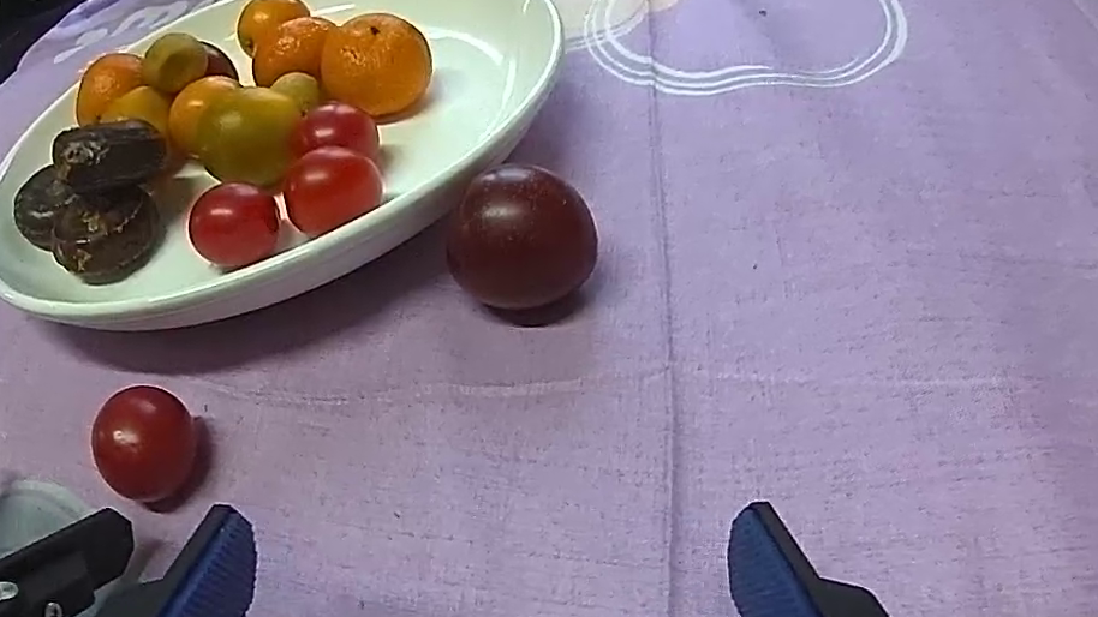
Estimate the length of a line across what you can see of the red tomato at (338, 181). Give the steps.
True size ≈ 3.1 cm
Edges: (286, 206), (375, 165)
Apparent size = √((375 - 286)² + (206 - 165)²) = 98 px
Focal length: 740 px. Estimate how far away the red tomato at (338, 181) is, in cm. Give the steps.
Distance from the camera = focal length · true size / apparent size = 740 · 3.1 / 98 = 23.4 cm
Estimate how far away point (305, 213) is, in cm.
22.4
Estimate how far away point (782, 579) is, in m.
0.095
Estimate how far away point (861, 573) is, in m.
0.140
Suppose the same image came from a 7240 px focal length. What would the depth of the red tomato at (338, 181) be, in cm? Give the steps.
Distance from the camera = focal length · true size / apparent size = 7240 · 3.1 / 98 = 229.0 cm
